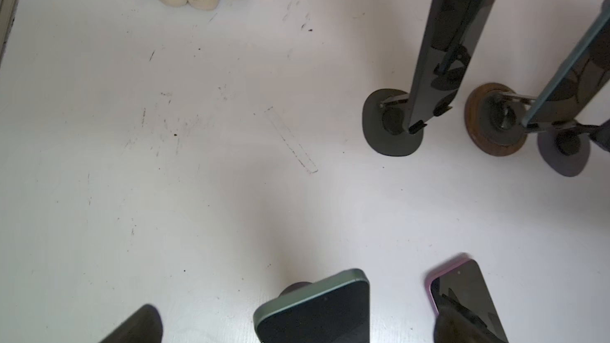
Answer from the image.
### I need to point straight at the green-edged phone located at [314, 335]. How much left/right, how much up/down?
Move the gripper 1.0 cm right and 7.8 cm down.

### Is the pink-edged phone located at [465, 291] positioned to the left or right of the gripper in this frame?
Hmm, right.

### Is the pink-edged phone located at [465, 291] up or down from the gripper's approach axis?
In the tool frame, pointing straight at the pink-edged phone located at [465, 291] requires the gripper to move down.

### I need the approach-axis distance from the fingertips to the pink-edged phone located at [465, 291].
Around 16.2 cm to go.

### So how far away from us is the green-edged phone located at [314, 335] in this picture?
It's 17.2 cm away.

